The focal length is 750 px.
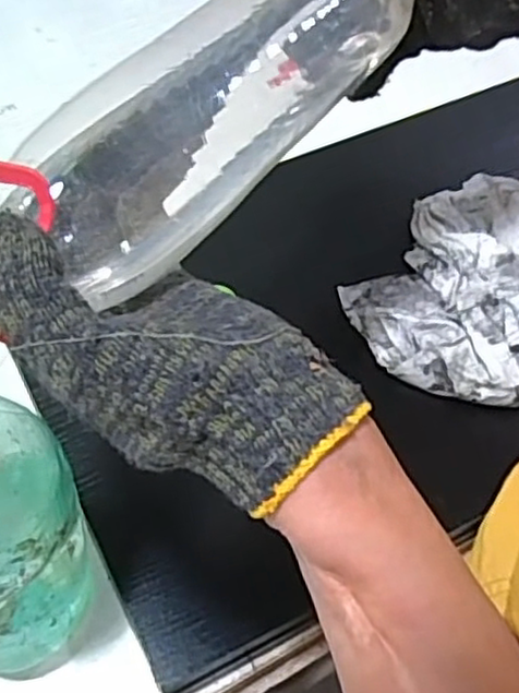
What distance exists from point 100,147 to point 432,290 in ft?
0.932

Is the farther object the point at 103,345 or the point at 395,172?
the point at 395,172

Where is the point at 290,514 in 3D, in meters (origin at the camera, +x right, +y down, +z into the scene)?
(0.009, 0.051, 0.232)

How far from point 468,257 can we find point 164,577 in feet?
0.912

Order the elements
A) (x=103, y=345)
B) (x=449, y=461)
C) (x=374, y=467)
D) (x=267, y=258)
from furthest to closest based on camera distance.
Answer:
1. (x=267, y=258)
2. (x=449, y=461)
3. (x=374, y=467)
4. (x=103, y=345)

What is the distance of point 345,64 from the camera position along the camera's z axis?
0.366m

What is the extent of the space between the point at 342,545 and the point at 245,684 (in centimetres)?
21.5

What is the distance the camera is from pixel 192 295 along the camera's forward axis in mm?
282

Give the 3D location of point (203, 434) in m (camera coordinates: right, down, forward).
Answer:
(-0.017, 0.027, 0.228)

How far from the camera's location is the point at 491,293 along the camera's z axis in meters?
0.479

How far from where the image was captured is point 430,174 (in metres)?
0.612

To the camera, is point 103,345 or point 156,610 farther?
point 156,610

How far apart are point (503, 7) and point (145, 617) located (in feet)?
1.142

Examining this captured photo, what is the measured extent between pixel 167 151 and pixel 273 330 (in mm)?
119

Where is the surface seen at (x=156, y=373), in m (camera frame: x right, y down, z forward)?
(-0.031, 0.008, 0.223)

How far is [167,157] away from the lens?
0.328m

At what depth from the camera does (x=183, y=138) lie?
332 millimetres

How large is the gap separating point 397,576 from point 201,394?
0.078m

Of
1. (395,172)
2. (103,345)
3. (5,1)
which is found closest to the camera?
(103,345)

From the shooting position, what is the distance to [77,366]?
218 millimetres

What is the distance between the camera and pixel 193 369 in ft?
0.740

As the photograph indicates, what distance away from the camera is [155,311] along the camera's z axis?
0.275m

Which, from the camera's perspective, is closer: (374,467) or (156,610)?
(374,467)
